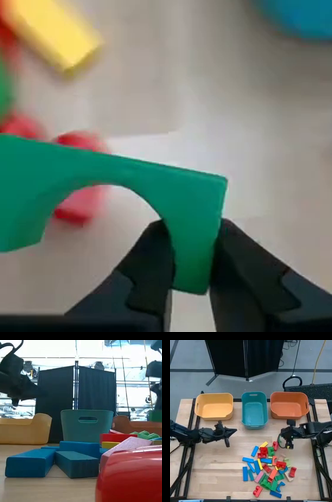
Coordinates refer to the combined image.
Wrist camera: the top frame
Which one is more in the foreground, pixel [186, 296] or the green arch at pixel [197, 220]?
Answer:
green arch at pixel [197, 220]
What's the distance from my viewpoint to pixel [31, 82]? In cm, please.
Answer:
20.2
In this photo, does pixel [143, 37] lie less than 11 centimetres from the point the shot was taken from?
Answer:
No.
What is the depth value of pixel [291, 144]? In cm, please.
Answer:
23.4
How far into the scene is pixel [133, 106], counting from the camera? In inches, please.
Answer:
8.4
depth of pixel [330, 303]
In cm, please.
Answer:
6.2
